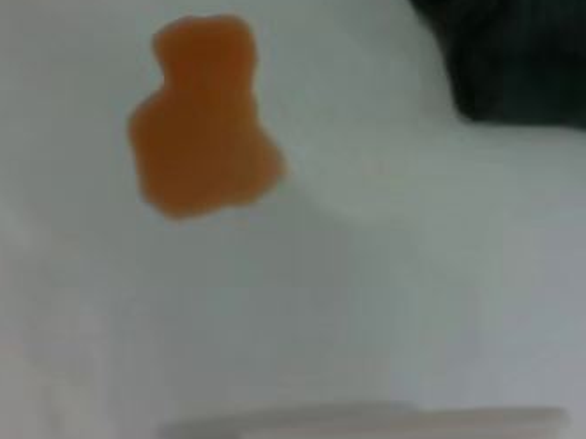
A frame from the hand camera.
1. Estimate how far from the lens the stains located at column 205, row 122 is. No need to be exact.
Around 11 in
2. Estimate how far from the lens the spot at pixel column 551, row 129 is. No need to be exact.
Around 14 in
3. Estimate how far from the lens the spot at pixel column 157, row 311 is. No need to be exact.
Around 11 in
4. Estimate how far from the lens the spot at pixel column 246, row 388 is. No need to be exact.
Around 11 in
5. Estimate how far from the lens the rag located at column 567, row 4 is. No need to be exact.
Around 13 in
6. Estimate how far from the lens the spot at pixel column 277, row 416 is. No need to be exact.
Around 11 in
